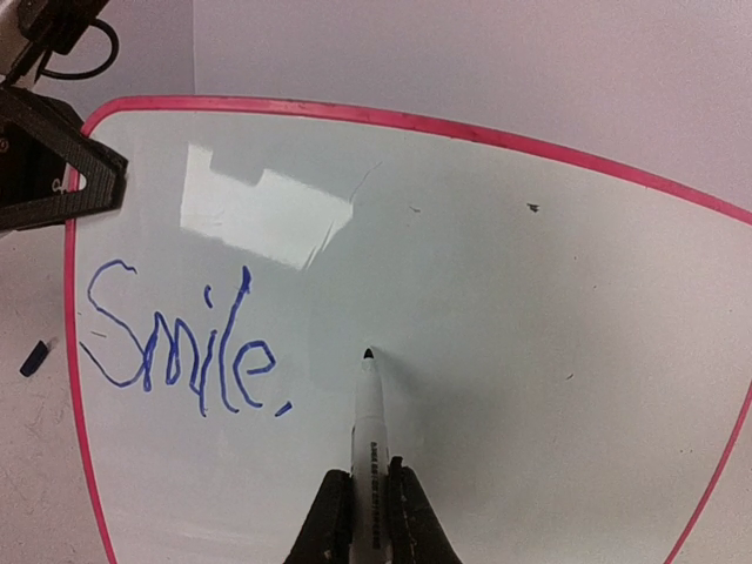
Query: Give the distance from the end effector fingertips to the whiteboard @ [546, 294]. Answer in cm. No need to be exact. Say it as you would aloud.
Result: nine centimetres
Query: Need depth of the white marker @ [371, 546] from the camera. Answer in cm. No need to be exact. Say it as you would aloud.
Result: seven centimetres
